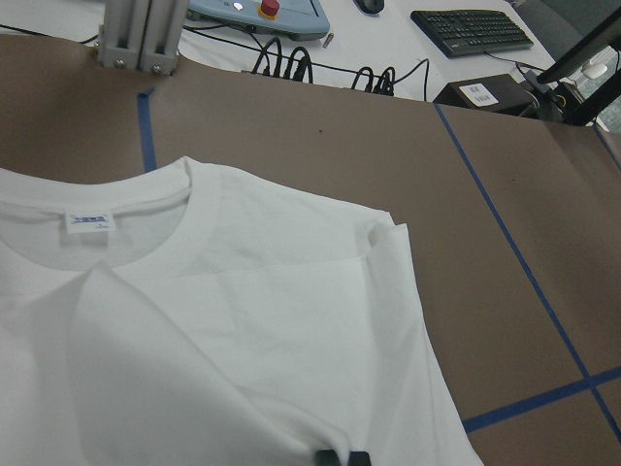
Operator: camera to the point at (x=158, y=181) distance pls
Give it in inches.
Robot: 15
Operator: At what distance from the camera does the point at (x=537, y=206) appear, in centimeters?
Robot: 60
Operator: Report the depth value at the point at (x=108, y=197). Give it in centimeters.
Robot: 34
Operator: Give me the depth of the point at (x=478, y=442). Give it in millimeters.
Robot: 361
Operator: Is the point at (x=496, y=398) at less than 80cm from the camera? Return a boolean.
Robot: true
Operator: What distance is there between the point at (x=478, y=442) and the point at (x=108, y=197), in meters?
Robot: 0.35
